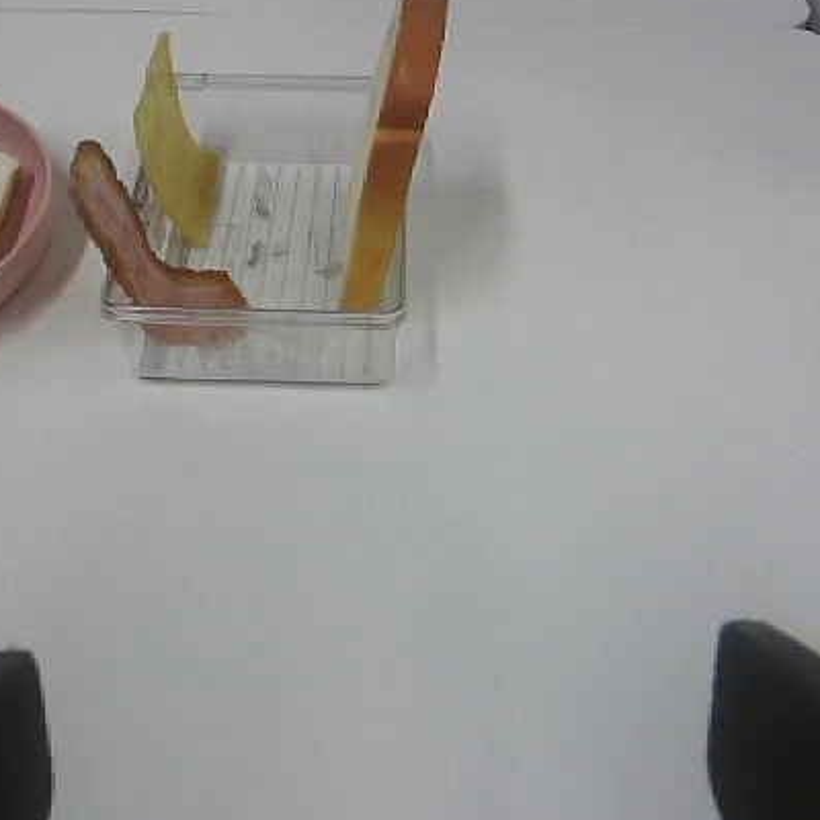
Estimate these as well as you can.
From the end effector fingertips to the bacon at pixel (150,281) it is thirty-six centimetres.
